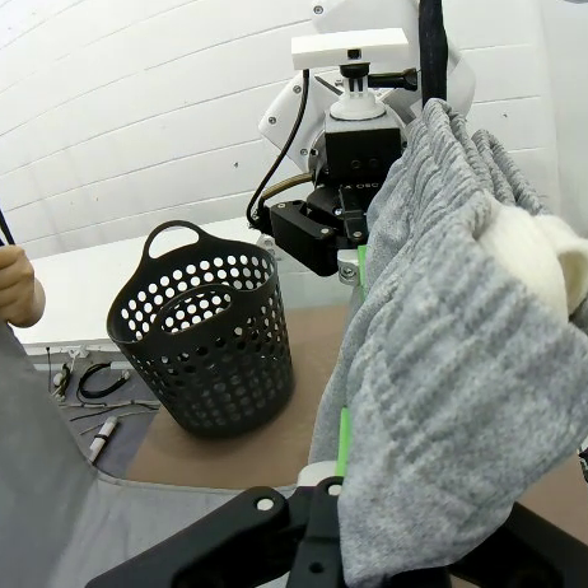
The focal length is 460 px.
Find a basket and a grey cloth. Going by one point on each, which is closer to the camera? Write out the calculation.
Basket: pixel (213, 371), depth ≈ 52.0 cm
Grey cloth: pixel (508, 390), depth ≈ 6.7 cm
Depths: 6.7 < 52.0
Answer: grey cloth
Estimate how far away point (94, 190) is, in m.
1.893
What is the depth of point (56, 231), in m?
2.040
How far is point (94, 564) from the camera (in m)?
0.452
